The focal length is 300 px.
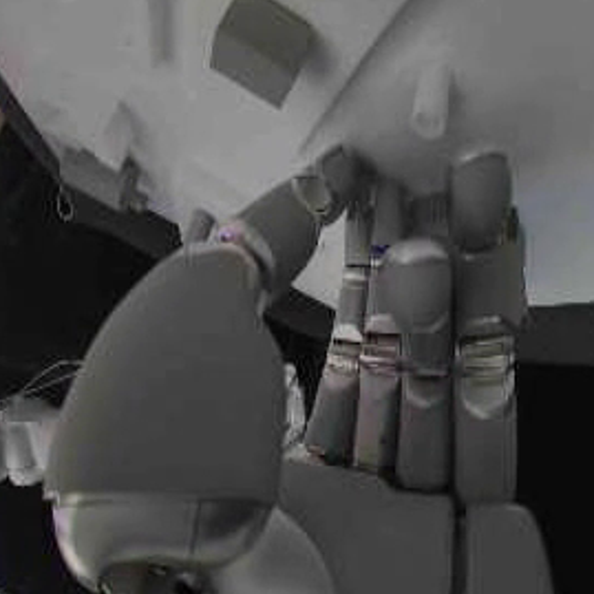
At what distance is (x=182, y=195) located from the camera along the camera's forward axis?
0.635 ft

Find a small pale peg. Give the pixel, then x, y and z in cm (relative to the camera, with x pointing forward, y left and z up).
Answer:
(431, 102), at (6.7, -3.5, 4.0)

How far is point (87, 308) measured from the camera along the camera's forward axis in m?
0.889

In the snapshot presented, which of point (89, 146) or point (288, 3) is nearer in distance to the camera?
point (288, 3)

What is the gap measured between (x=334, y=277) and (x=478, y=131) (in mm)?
189

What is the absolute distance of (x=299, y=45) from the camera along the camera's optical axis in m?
0.065

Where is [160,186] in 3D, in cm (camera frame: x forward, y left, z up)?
(22.8, 11.4, 7.3)

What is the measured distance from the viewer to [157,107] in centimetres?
13.2

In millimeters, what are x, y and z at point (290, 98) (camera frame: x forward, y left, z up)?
(94, 2, 55)

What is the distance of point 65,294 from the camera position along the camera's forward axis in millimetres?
849

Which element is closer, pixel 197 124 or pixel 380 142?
pixel 380 142

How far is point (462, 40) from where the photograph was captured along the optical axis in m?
0.060

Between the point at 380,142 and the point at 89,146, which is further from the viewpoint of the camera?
the point at 89,146

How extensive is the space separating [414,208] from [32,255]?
1.173 m

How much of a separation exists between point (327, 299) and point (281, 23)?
0.940 feet

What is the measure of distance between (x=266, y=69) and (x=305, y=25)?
0.017 meters

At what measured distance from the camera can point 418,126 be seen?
0.234ft

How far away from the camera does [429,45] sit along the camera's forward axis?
6.6cm
